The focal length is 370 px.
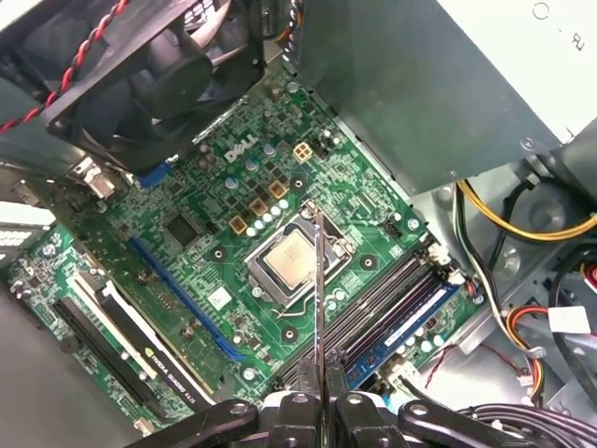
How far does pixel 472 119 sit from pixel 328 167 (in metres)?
0.120

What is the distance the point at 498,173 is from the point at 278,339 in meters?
0.210

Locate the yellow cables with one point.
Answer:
[535,234]

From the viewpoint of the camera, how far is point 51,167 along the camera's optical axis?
0.202 m

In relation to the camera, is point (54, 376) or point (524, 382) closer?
point (54, 376)

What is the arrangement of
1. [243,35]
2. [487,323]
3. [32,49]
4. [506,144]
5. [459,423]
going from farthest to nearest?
1. [487,323]
2. [243,35]
3. [506,144]
4. [32,49]
5. [459,423]

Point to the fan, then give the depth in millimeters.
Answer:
(141, 76), 148 millimeters

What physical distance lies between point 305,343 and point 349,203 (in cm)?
10.3

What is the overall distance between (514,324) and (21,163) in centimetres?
30.6

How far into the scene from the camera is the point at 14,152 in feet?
0.556

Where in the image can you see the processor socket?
(287, 257)

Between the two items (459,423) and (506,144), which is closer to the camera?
(459,423)

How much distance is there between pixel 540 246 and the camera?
0.284m

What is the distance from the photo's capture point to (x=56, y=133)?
12.3 cm

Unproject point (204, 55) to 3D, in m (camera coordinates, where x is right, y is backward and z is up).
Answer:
(-0.040, -0.159, 0.075)

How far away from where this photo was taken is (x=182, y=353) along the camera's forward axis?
18.7cm

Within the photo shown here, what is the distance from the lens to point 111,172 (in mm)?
245

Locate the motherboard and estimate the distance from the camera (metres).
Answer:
(187,243), 0.257 metres

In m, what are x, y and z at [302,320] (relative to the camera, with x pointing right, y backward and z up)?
(0.004, -0.260, -0.064)

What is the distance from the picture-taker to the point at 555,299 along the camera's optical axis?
0.210m

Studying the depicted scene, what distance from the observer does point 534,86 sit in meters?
0.128
